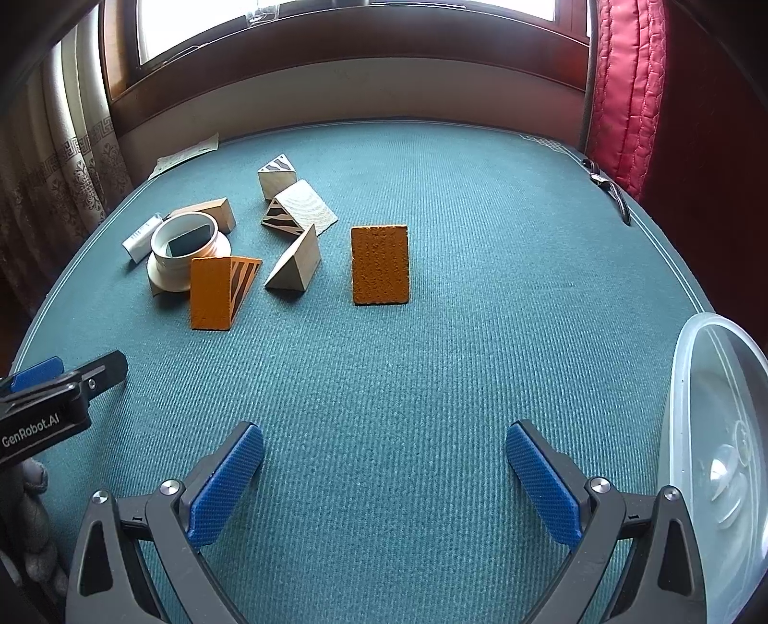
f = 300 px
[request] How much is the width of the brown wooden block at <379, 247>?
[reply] I'd put it at 1.1 inches.
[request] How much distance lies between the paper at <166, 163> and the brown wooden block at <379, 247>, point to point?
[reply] 21.5 inches
